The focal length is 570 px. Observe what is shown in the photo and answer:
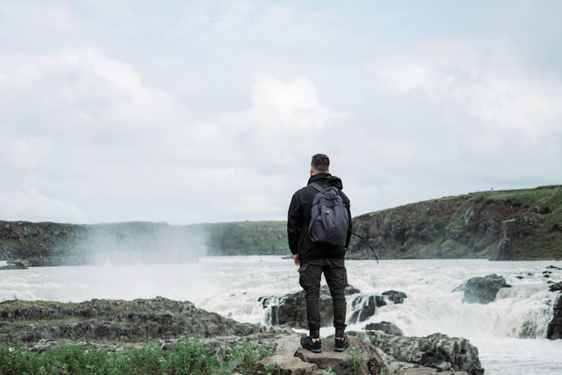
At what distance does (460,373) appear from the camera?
10.7m

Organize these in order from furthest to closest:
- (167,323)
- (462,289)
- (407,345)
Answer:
1. (462,289)
2. (167,323)
3. (407,345)

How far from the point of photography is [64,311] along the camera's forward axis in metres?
27.6

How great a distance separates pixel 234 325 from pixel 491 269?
4001cm

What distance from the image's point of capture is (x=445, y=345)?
67.8 ft

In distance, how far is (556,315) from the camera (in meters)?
29.3

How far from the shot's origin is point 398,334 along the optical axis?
2849cm

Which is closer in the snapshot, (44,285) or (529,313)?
(529,313)

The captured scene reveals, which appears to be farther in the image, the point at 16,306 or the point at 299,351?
the point at 16,306

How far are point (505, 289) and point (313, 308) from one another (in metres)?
30.0

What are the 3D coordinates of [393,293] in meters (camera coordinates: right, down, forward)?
(7.05, 6.67, 36.27)

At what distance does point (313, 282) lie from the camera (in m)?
8.10

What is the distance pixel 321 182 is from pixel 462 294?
30.9m

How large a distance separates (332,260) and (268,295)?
30.4 metres

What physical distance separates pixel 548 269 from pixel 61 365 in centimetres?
5582

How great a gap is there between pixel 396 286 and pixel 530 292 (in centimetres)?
1186

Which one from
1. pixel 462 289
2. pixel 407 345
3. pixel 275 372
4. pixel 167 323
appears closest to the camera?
pixel 275 372

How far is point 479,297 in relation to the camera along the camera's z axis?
115 ft

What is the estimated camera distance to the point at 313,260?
8.06m

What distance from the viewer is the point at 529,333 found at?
1164 inches

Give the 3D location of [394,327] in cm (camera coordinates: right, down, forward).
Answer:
(564, 695, 2863)

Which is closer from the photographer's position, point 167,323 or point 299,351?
point 299,351

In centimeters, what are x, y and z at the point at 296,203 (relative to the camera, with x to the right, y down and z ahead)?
(22, 23, 809)
